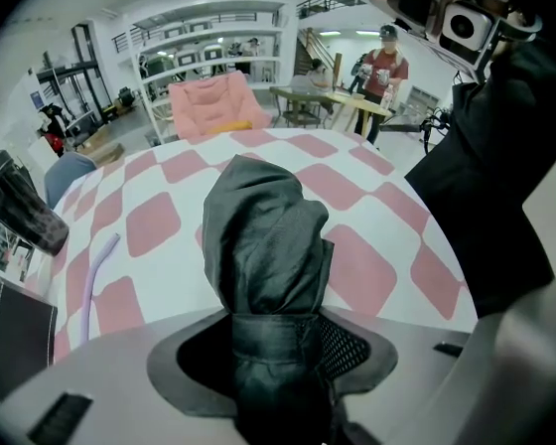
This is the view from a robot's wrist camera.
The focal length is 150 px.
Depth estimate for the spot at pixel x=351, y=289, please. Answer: roughly 115 millimeters
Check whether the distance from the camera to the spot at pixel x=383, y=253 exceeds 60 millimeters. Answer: yes
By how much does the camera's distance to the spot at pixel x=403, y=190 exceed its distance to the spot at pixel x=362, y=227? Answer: roughly 45 millimeters
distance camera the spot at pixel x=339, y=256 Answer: roughly 133 millimeters
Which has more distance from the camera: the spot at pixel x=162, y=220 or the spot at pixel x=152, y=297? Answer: the spot at pixel x=162, y=220
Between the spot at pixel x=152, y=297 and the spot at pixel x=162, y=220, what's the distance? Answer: roughly 88 millimeters
